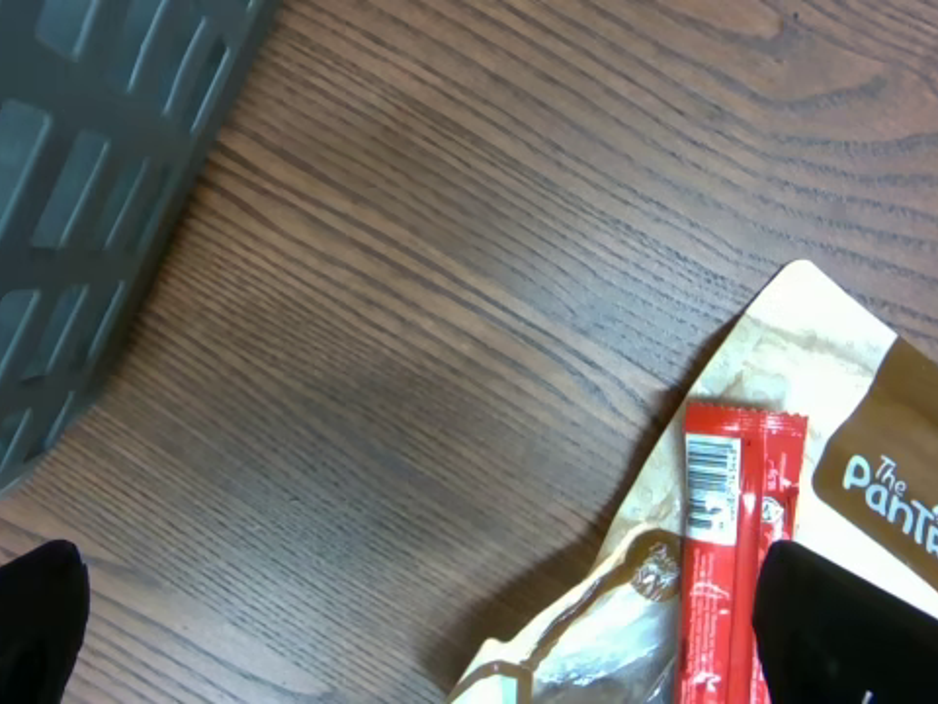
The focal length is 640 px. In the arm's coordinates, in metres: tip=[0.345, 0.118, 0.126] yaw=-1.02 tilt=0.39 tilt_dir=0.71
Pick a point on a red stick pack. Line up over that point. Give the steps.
Red stick pack: pixel (745, 442)
Spot straight below the gripper: (434, 423)
Gap right in the picture ≈ 0.096 m
Gap up in the picture ≈ 0.001 m
Picture right, in the arm's axes = (cos(yaw), sin(yaw)) = (cos(-1.02), sin(-1.02)) = (0.523, -0.852)
Picture up, in the arm's axes = (-sin(yaw), cos(yaw)) = (0.852, 0.523)
Move = gap right * picture right + gap up * picture up = 0.096 * (0.523, -0.852) + 0.001 * (0.852, 0.523) = (0.051, -0.081) m
Target = tip + move = (0.345, 0.118) + (0.051, -0.081) = (0.396, 0.037) m
Distance to move = sqrt(0.051^2 + (-0.081)^2) = 0.096 m
Lined up before moving (within 0.02 m)? 0.096 >= 0.02, so no
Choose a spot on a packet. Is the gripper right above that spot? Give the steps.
Packet: pixel (913, 507)
Spot straight below the gripper: (434, 423)
Gap right in the picture ≈ 0.151 m
Gap up in the picture ≈ -0.020 m
Picture right, in the arm's axes = (cos(yaw), sin(yaw)) = (cos(-1.02), sin(-1.02)) = (0.523, -0.852)
Picture up, in the arm's axes = (-sin(yaw), cos(yaw)) = (0.852, 0.523)
Move = gap right * picture right + gap up * picture up = 0.151 * (0.523, -0.852) + (-0.020) * (0.852, 0.523) = (0.062, -0.139) m
Target = tip + move = (0.345, 0.118) + (0.062, -0.139) = (0.407, -0.021) m
Distance to move = sqrt(0.062^2 + (-0.139)^2) = 0.152 m
Lined up (within 0.02 m)? 0.152 >= 0.02, so no
